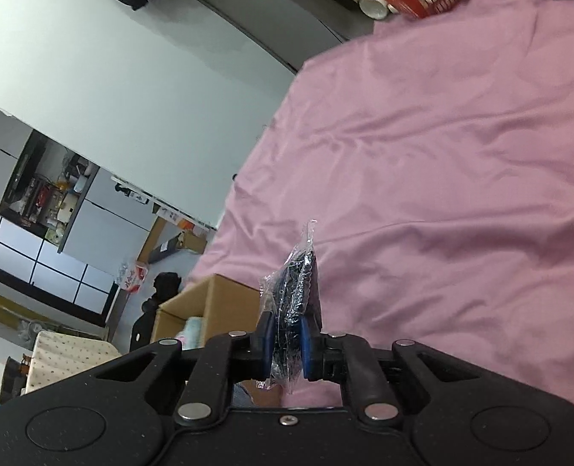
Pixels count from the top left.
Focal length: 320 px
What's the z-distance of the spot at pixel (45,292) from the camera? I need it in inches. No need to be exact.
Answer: About 95 inches.
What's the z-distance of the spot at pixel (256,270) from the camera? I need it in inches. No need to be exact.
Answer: About 16 inches.
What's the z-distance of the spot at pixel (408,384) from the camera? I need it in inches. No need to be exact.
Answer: About 3 inches.
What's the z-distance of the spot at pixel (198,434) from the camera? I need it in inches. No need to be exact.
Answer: About 2 inches.
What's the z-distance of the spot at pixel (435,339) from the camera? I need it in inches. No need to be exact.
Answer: About 7 inches.
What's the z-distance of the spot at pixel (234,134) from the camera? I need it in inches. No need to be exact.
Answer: About 57 inches.
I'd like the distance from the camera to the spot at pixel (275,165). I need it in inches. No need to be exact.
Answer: Around 19 inches.
